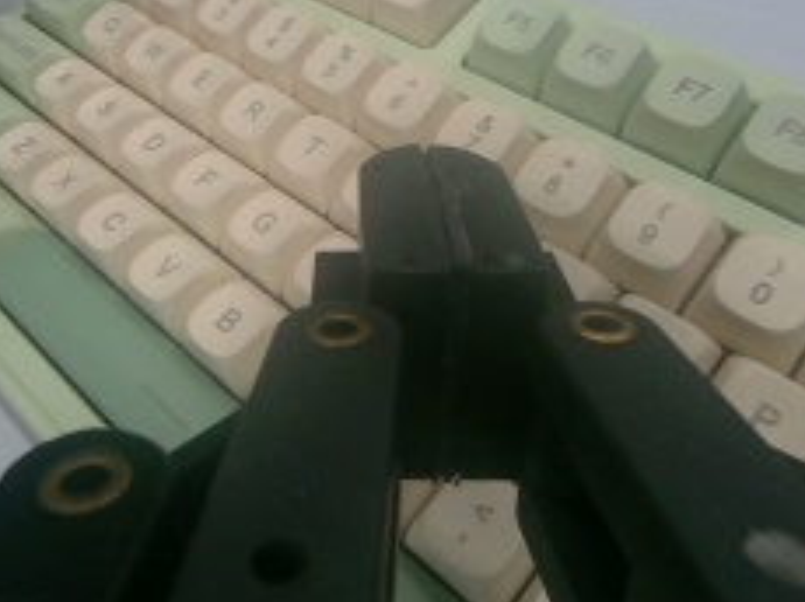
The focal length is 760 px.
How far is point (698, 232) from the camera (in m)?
0.120
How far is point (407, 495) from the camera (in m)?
0.111
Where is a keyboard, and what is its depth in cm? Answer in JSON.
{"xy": [96, 190], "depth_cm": 15.9}
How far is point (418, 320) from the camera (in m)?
0.081
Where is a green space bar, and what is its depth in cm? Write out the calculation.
Pixel: (131, 369)
Endpoints: (68, 374), (134, 307)
Span in pixels = sqrt((134 - 68)^2 + (374 - 307)^2) = 94 px
True span: about 1.7 cm
Distance = focal length * true span / span in pixels = 760 * 1.7 / 94 = 13.7 cm
